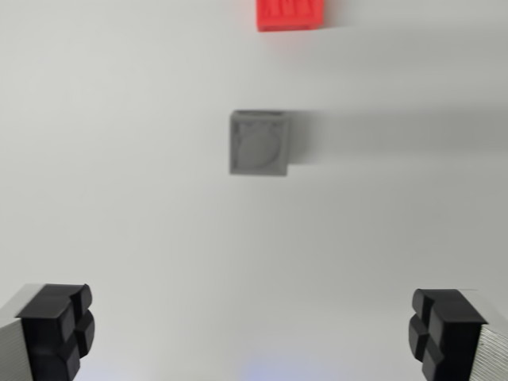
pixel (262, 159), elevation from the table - 5.2 cm
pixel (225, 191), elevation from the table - 0.0 cm
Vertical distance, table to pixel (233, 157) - 5.3 cm
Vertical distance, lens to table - 40.6 cm
